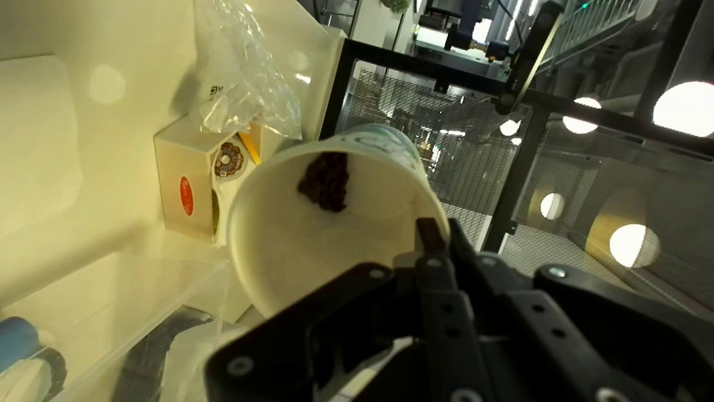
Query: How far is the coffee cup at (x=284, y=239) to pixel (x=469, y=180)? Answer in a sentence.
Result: A string stretched from the coffee cup at (x=284, y=239) to pixel (x=469, y=180) would measure 953mm.
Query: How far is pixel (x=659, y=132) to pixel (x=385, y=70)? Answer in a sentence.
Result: A string stretched from pixel (x=659, y=132) to pixel (x=385, y=70) would measure 658mm.
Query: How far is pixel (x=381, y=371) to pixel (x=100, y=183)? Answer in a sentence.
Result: A string stretched from pixel (x=381, y=371) to pixel (x=100, y=183) would measure 376mm.
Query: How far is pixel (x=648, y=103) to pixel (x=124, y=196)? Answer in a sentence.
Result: A string stretched from pixel (x=648, y=103) to pixel (x=124, y=196) would measure 3290mm.
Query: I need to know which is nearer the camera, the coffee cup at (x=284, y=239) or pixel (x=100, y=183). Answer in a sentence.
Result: From the camera's viewpoint, the closer of the coffee cup at (x=284, y=239) and pixel (x=100, y=183) is the coffee cup at (x=284, y=239).
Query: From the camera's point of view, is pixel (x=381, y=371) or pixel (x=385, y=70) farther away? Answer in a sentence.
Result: Of pixel (x=385, y=70) and pixel (x=381, y=371), the one sitting further away is pixel (x=385, y=70).
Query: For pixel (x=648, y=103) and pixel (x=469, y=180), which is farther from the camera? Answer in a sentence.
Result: Between pixel (x=648, y=103) and pixel (x=469, y=180), the greater distance from the camera belongs to pixel (x=648, y=103).
